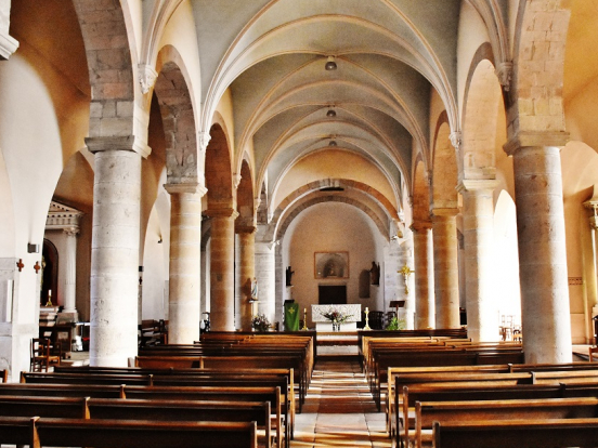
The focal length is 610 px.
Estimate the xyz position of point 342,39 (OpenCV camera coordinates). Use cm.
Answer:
(100, -421, 1399)

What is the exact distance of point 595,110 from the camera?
11816 mm

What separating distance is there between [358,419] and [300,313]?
2451 centimetres

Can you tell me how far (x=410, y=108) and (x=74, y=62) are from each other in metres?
8.32

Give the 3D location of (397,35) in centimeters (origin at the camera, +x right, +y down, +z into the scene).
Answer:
(201, -386, 1252)

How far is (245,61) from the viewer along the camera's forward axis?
518 inches

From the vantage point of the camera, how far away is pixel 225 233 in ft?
52.4

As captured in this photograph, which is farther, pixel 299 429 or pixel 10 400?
pixel 299 429

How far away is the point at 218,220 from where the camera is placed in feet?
52.6

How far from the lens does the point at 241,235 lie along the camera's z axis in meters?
20.5

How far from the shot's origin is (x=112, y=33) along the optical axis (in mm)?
8152

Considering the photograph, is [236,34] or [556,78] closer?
[556,78]

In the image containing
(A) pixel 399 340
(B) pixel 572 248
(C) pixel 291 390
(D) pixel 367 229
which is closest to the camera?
(C) pixel 291 390

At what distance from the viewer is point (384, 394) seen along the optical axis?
9403 millimetres

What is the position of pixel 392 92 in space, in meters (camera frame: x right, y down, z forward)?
(2.41, -3.38, 15.72)

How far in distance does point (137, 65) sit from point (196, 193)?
3.95 meters

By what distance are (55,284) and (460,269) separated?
18.4 m

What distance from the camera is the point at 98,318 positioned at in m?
7.96

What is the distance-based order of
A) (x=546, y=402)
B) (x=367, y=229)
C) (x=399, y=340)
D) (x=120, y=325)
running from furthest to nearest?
(x=367, y=229)
(x=399, y=340)
(x=120, y=325)
(x=546, y=402)

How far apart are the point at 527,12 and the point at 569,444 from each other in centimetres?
641

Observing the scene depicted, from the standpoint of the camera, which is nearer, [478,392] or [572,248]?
[478,392]

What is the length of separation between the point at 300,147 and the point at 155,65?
13.9m

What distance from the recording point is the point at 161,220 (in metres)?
19.0
